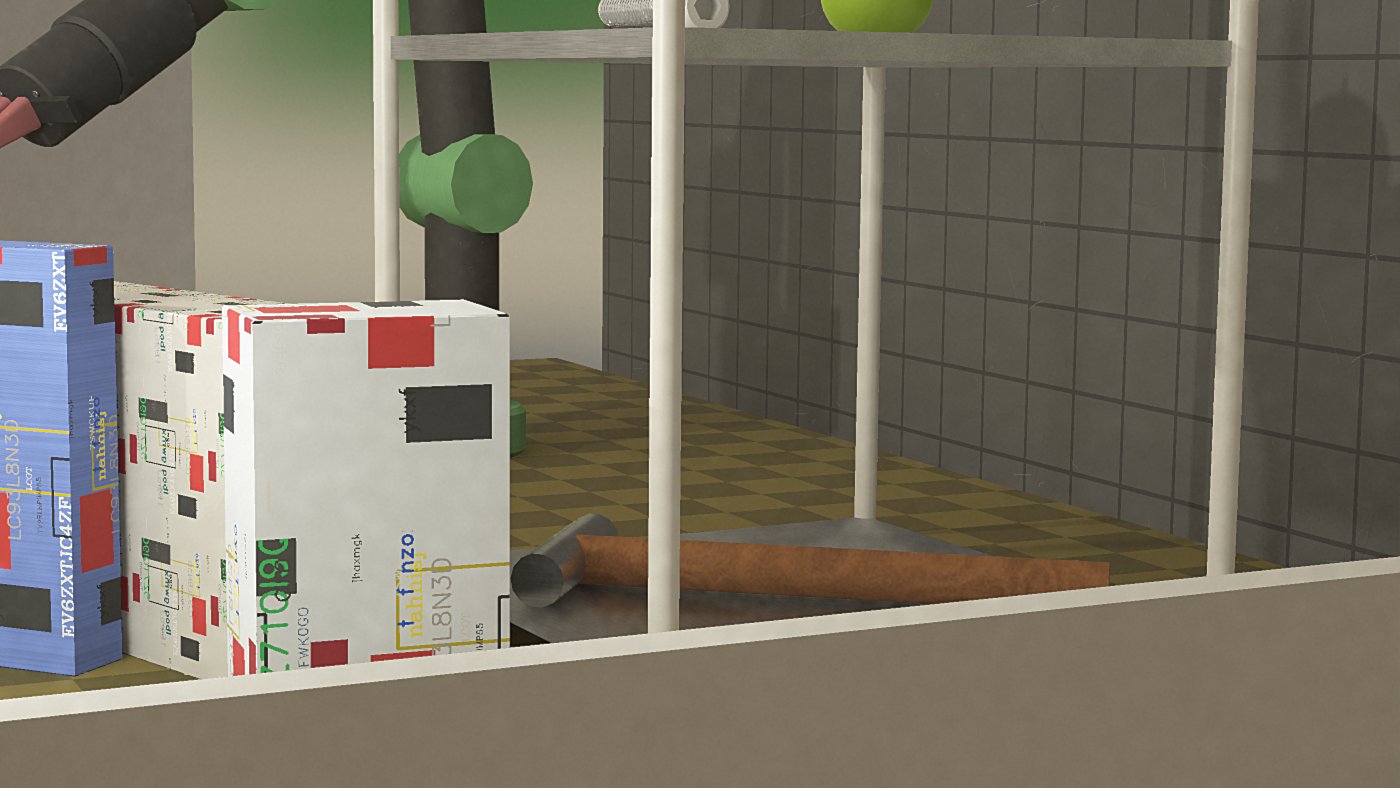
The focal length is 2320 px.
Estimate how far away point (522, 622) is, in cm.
110.0
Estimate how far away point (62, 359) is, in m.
1.018
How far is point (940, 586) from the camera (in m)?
1.133
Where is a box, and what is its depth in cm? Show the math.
Location: (365, 482)
Endpoints: (225, 490), (508, 485)
Size in pixels = √((508 − 225)² + (490 − 485)²) = 283 px
True size ≈ 11.4 cm
Depth = focal length × true size ÷ size in pixels = 2320 × 11.4 ÷ 283 = 93.5 cm
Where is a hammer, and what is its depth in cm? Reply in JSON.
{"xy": [790, 570], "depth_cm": 114.8}
